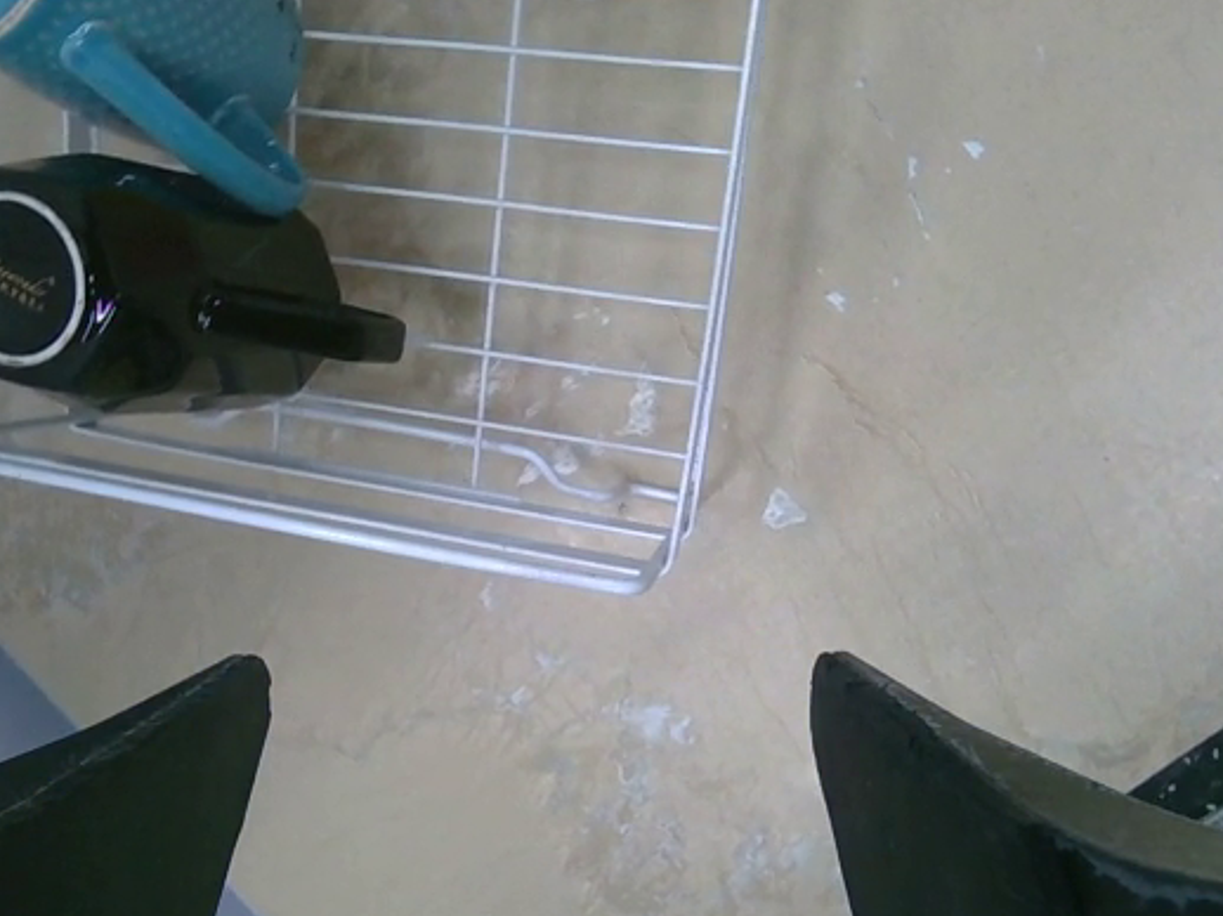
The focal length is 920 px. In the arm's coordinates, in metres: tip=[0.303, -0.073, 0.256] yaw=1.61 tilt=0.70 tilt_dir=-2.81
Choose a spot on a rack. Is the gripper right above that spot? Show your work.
Rack: at (520, 116)
Spot straight below the gripper: (701, 489)
Gap right in the image ≈ -0.074 m
Gap up in the image ≈ 0.149 m
Image right, in the arm's axes = (cos(yaw), sin(yaw)) = (cos(1.61), sin(1.61)) = (-0.039, 0.999)
Image up, in the arm's axes = (-sin(yaw), cos(yaw)) = (-0.999, -0.039)
Move = gap right × image right + gap up × image up = -0.074 × (-0.039, 0.999) + 0.149 × (-0.999, -0.039) = (-0.146, -0.080) m
Goal = tip + move = (0.303, -0.073) + (-0.146, -0.080) = (0.157, -0.153) m
Length of the move = √((-0.146)² + (-0.080)²) = 0.166 m
Lined up (within 0.02 m)? 0.166 ≥ 0.02, so no
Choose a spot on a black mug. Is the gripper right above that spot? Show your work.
Black mug: at (100, 282)
Spot straight below the gripper: (701, 489)
Gap right in the image ≈ -0.145 m
Gap up in the image ≈ 0.072 m
Image right, in the arm's axes = (cos(yaw), sin(yaw)) = (cos(1.61), sin(1.61)) = (-0.039, 0.999)
Image up, in the arm's axes = (-sin(yaw), cos(yaw)) = (-0.999, -0.039)
Move = gap right × image right + gap up × image up = -0.145 × (-0.039, 0.999) + 0.072 × (-0.999, -0.039) = (-0.066, -0.148) m
Goal = tip + move = (0.303, -0.073) + (-0.066, -0.148) = (0.237, -0.221) m
Length of the move = √((-0.066)² + (-0.148)²) = 0.162 m
Lined up (within 0.02 m)? 0.162 ≥ 0.02, so no
